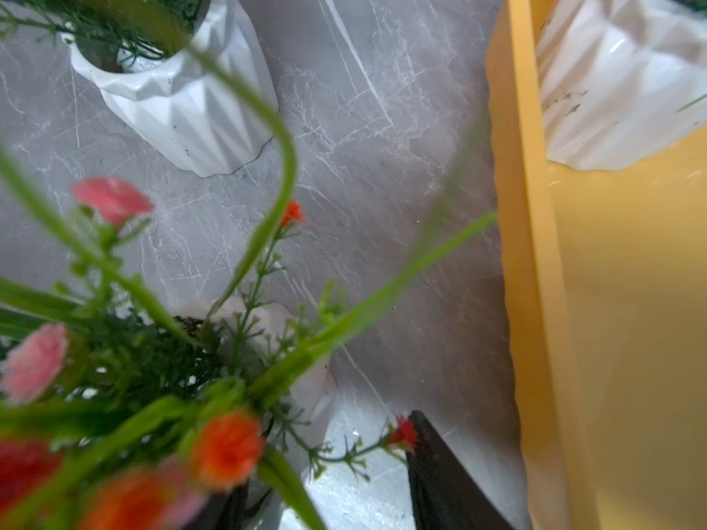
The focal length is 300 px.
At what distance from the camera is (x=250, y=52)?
157 mm

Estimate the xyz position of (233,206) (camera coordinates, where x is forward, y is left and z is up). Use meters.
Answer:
(0.200, 0.084, 0.038)

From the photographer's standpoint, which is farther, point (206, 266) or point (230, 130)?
point (206, 266)

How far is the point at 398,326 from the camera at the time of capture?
0.18 m

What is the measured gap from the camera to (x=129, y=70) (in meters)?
0.13

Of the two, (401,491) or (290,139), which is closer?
(401,491)

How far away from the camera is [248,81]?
166 millimetres

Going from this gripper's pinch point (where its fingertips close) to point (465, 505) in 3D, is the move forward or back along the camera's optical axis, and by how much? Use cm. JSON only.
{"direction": "back", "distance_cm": 3.2}

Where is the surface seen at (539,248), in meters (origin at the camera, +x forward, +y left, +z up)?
(0.114, -0.067, 0.006)

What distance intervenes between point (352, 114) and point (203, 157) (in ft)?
0.34

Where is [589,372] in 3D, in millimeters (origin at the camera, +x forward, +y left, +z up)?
(173, -126, -54)

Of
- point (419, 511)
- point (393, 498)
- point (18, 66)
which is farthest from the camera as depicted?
point (18, 66)

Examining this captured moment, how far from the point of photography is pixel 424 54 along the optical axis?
0.21 m

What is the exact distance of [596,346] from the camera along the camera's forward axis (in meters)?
0.17

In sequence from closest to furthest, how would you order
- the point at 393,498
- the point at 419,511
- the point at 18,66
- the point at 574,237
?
1. the point at 419,511
2. the point at 393,498
3. the point at 574,237
4. the point at 18,66

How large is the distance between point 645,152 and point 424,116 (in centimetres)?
11.8

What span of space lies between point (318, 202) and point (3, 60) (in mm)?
314

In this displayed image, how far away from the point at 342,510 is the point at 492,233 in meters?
0.17

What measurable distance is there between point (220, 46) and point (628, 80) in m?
0.19

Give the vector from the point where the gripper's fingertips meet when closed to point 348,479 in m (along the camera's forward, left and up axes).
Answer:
(0.072, -0.005, -0.062)

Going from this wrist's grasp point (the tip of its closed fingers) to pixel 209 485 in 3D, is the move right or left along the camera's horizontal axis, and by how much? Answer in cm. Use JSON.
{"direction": "left", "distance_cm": 2.4}

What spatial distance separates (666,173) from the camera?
0.627 ft

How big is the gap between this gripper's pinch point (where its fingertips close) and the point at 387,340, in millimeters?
89

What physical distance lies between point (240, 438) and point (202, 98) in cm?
15.4

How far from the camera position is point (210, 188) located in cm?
20.3

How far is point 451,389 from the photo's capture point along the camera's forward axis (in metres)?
0.17

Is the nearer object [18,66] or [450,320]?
[450,320]
